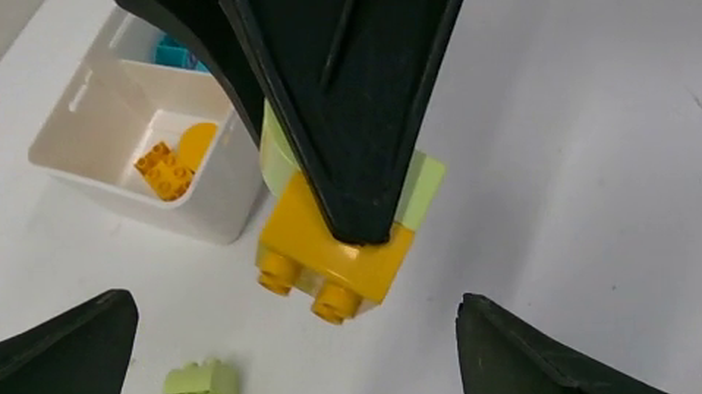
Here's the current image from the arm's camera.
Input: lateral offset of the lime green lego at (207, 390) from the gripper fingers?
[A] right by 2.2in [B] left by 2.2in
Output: B
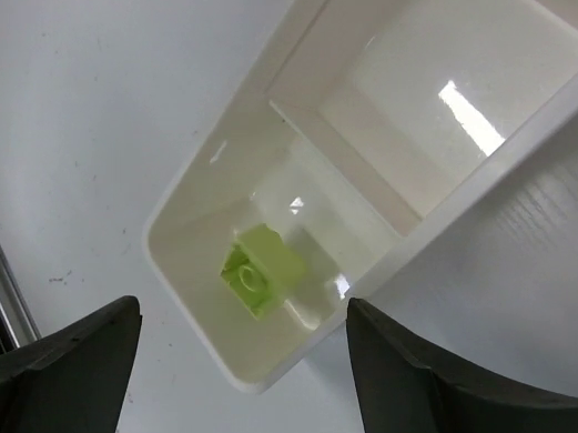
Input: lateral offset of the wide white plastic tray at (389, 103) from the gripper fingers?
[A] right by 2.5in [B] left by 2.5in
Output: A
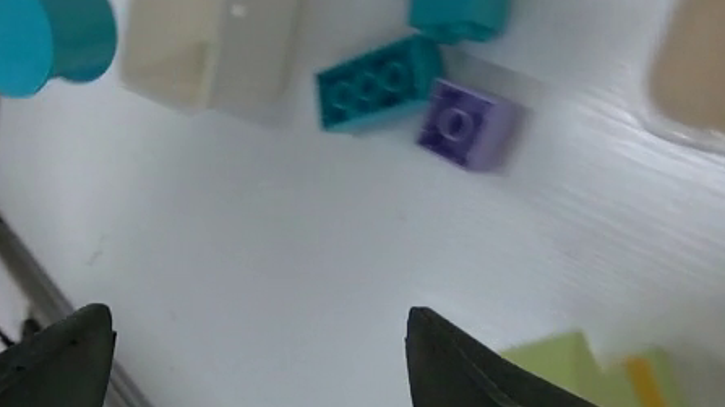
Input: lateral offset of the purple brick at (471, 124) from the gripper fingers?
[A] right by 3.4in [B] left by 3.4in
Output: A
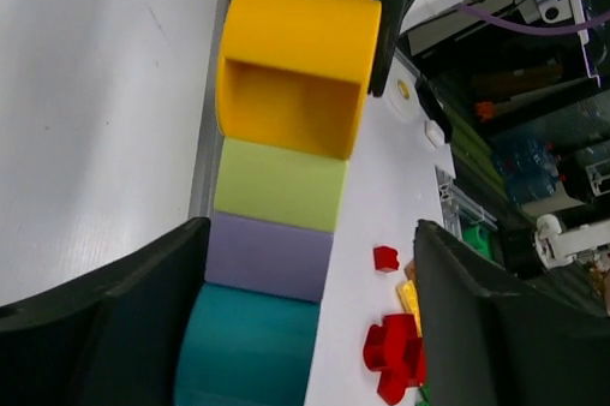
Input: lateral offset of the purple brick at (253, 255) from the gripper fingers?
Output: left by 0.4in
